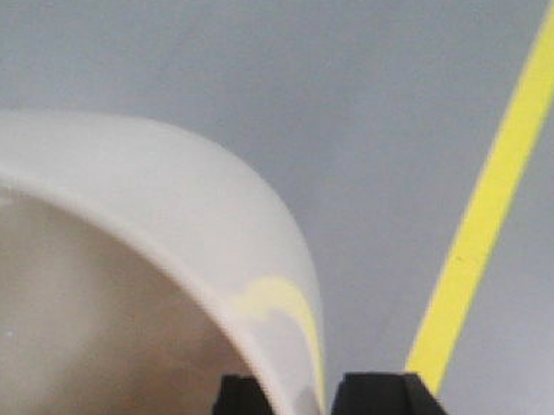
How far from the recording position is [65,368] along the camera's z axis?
7.03 inches

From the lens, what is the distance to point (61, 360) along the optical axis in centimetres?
17.8

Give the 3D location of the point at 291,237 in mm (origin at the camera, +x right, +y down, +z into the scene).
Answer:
(3, 6, 144)

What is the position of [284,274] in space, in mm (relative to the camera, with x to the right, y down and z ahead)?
(1, 11, 121)

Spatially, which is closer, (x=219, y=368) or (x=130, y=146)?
(x=130, y=146)

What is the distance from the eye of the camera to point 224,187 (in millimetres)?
125

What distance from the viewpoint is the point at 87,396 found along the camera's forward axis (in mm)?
178

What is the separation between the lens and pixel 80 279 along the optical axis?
0.174 metres

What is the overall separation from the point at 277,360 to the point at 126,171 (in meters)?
0.036

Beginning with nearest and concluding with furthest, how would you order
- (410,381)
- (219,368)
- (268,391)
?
(268,391) < (410,381) < (219,368)

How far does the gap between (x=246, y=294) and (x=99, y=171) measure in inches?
1.05

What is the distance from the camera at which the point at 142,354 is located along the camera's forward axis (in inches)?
6.82

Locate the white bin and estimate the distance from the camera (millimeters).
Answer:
[75,301], 176 millimeters

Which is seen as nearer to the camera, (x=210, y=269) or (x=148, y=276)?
(x=210, y=269)

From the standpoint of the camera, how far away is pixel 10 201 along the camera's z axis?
0.162 metres

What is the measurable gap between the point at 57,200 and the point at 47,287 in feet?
0.303

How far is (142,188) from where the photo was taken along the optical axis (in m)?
0.102

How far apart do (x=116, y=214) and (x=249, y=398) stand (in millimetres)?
32
